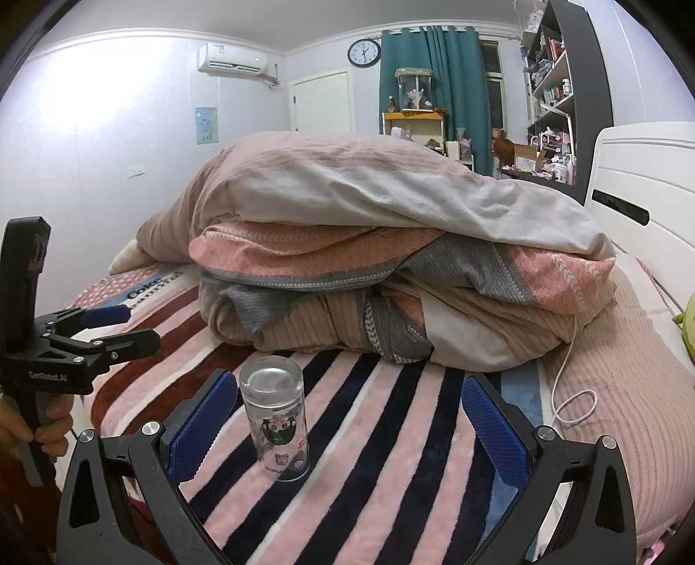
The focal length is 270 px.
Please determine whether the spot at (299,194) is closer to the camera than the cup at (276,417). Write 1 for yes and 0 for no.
0

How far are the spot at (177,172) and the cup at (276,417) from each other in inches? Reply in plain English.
It's about 105 inches.

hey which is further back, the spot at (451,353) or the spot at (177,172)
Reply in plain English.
The spot at (177,172) lies farther out.

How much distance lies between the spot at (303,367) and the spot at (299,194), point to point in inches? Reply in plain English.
My estimate is 10 inches.

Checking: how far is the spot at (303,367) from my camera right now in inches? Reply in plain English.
About 16 inches.

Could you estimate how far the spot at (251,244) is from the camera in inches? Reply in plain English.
Estimated at 16 inches.

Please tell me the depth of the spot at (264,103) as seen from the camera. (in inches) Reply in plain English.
Approximately 106 inches.

